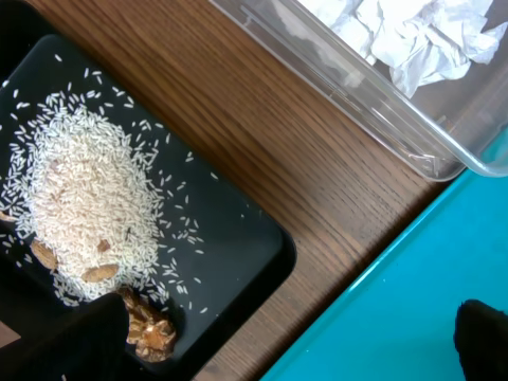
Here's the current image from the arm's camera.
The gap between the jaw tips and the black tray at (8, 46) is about 0.296 m.
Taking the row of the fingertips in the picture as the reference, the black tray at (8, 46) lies above it.
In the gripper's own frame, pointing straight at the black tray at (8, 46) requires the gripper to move up.
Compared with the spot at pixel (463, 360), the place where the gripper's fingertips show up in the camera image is higher.
